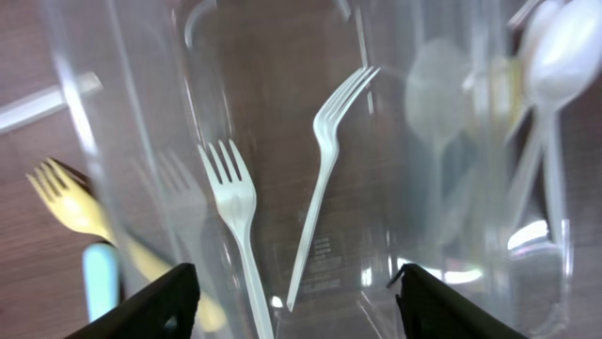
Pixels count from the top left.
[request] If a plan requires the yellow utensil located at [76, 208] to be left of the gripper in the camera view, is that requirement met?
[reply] yes
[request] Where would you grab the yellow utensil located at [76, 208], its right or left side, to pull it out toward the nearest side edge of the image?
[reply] left
